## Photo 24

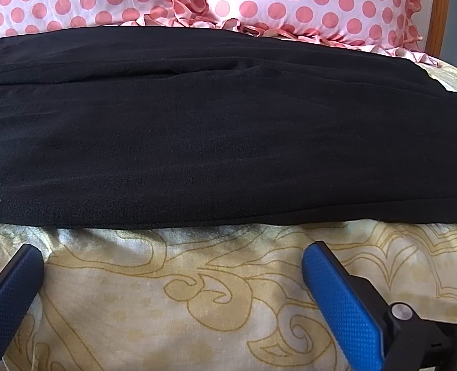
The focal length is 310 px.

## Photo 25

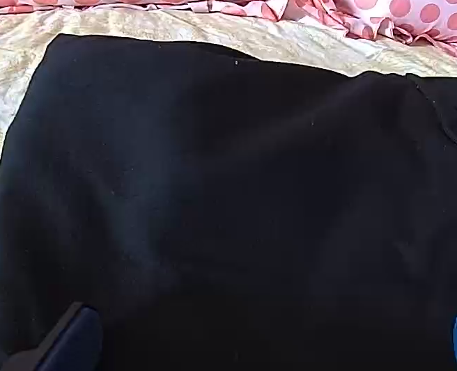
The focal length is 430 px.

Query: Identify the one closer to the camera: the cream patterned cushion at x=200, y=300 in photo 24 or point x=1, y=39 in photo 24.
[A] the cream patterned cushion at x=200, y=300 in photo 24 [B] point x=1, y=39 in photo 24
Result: A
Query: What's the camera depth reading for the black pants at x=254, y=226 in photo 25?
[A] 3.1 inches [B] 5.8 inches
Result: B
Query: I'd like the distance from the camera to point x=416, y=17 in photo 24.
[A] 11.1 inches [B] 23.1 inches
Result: B
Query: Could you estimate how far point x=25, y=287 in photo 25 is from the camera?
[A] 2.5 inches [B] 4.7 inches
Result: B
